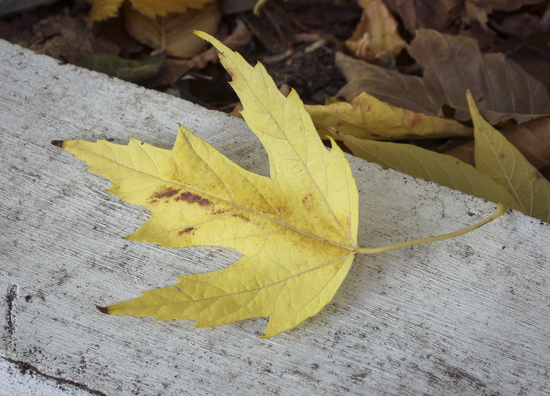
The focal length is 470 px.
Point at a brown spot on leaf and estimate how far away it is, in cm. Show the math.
Position in the image: (193, 199)
Endpoints: (177, 195), (212, 203)
Size in pixels = sqrt((212 - 177)^2 + (203 - 195)^2) = 36 px
Real size ≈ 1.1 cm
Distance = focal length * real size / size in pixels = 470 * 1.1 / 36 = 14.4 cm
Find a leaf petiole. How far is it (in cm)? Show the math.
Position in the image: (434, 238)
Endpoints: (357, 252), (507, 208)
Size in pixels = sqrt((507 - 357)^2 + (252 - 208)^2) = 156 px
Real size ≈ 4.9 cm
Distance = focal length * real size / size in pixels = 470 * 4.9 / 156 = 14.8 cm
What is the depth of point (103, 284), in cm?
15.8
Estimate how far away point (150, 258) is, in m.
0.162
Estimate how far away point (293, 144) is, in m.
0.146
